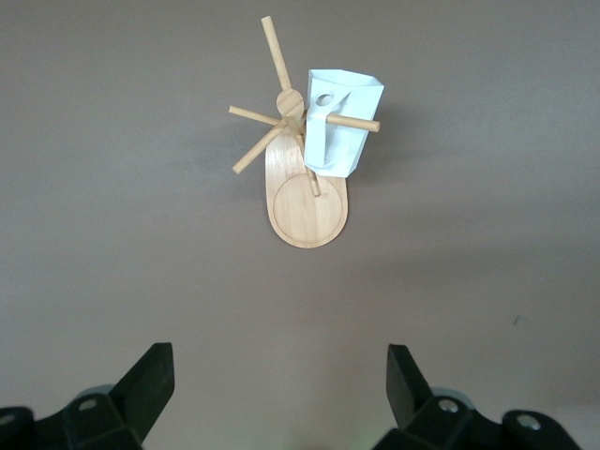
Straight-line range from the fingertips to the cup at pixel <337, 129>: 0.268 m.
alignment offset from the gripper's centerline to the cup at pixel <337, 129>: Right by 0.046 m, up by 0.145 m.
